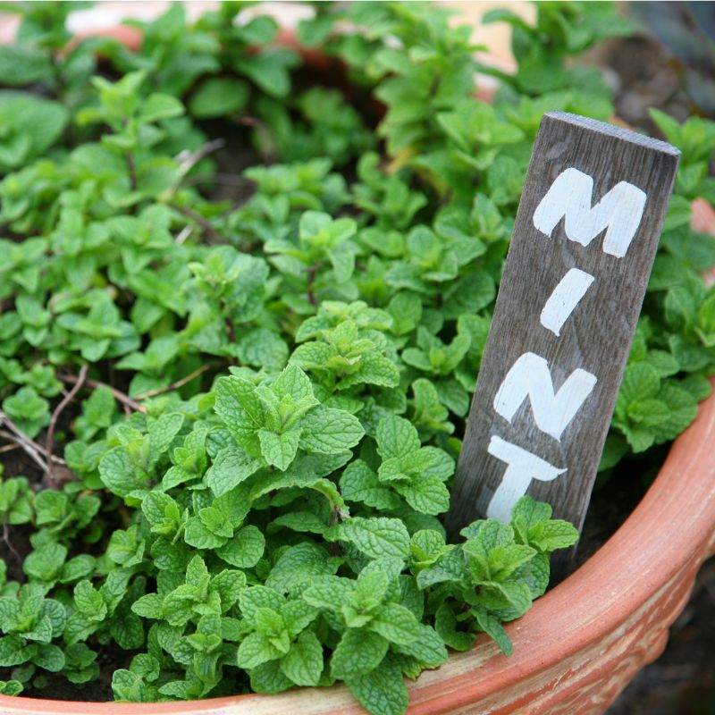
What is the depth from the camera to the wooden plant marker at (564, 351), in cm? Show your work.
Edge pixels: (608, 122), (508, 521)
Actual span parallel to the image plane ≈ 14.6 cm
Span in the image = √((608 - 508)² + (521 - 122)²) = 411 px
Focal length ≈ 2400 px
Depth = focal length · actual span / span in the image = 2400 · 14.6 / 411 = 85.3 cm
